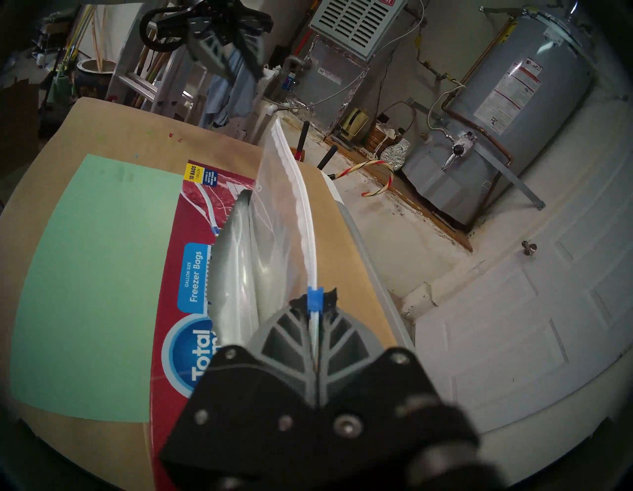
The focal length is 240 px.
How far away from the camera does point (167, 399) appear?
155mm

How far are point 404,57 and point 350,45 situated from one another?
2.326 ft

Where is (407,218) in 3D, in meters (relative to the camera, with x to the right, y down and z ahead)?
(0.554, -0.132, 1.388)

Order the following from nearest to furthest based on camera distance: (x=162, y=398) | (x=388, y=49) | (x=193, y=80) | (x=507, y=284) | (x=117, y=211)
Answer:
(x=162, y=398) → (x=117, y=211) → (x=507, y=284) → (x=193, y=80) → (x=388, y=49)

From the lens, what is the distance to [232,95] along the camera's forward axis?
3.466 feet

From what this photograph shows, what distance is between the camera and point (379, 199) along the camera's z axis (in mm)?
1372

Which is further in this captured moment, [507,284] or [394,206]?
[394,206]

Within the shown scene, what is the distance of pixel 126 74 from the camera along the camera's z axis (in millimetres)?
1024

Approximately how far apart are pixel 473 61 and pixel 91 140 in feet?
6.94

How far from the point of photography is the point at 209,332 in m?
0.20

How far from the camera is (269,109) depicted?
1.30m

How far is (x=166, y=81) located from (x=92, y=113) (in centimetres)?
90.8

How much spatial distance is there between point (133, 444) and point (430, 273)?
5.487 feet

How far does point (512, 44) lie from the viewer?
964 mm

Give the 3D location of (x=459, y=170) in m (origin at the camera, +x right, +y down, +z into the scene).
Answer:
(0.813, -0.392, 1.264)

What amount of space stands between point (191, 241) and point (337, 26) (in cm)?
131.5

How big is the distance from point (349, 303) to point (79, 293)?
28.8 cm

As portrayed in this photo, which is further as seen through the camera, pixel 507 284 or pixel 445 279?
pixel 445 279

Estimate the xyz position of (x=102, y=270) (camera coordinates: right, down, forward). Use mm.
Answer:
(-186, 26, 187)

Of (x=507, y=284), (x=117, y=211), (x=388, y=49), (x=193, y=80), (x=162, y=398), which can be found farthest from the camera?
(x=388, y=49)

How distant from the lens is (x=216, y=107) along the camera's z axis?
1067 mm

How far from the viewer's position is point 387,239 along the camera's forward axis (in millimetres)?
1502

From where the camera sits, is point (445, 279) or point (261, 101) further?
point (445, 279)
